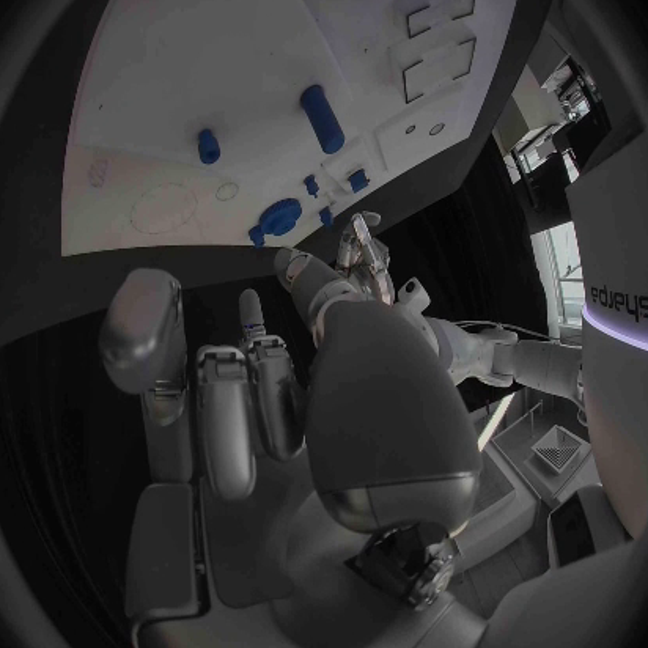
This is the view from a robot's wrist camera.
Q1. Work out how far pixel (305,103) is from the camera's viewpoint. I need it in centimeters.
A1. About 10.8 cm

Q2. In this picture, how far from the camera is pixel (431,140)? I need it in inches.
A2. About 9.1 in

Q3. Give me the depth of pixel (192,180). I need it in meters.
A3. About 0.138 m

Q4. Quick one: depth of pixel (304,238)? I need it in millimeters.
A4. About 428 mm

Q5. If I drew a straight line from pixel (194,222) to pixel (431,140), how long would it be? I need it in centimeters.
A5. About 31.5 cm

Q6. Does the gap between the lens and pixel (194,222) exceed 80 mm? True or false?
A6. True

